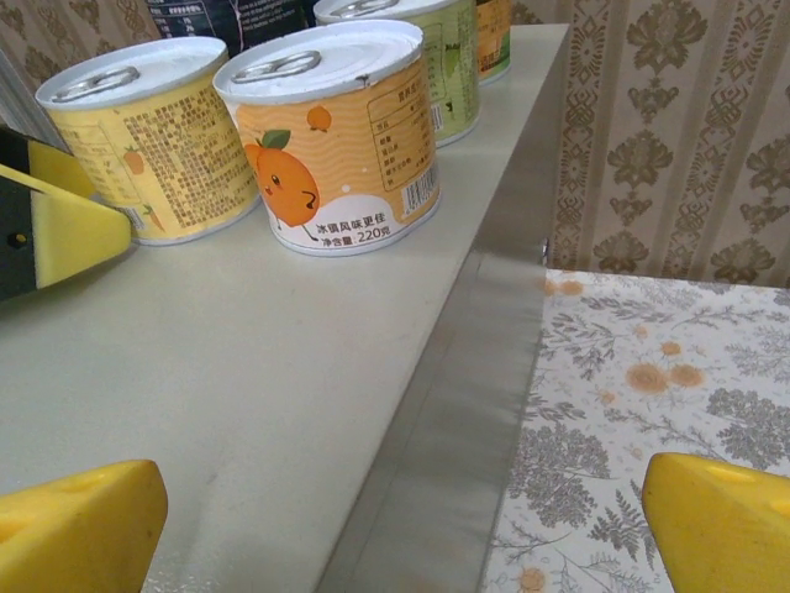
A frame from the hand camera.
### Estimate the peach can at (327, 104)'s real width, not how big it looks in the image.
6.5 cm

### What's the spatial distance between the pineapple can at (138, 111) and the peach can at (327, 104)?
7.8 cm

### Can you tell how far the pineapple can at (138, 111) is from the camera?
17.2 cm

